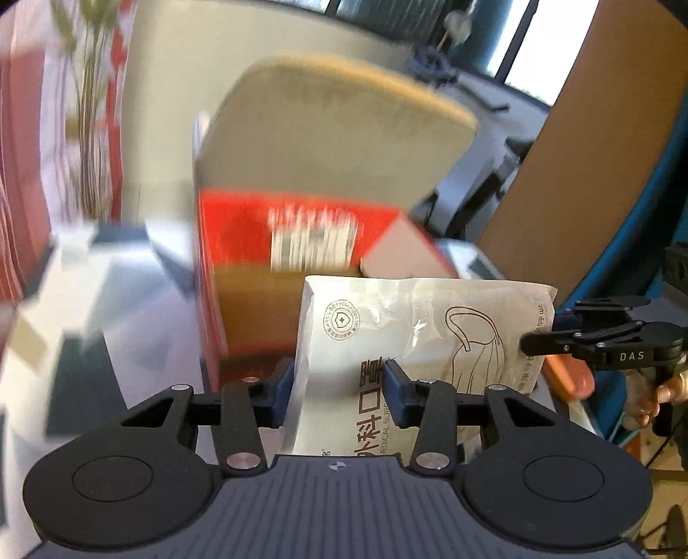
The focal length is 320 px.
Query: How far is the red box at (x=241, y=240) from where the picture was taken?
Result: 0.409 meters
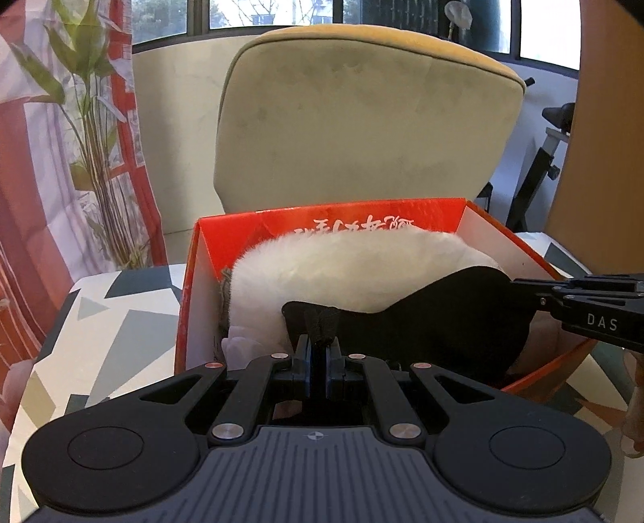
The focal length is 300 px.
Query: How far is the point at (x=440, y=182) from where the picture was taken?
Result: 0.396 meters
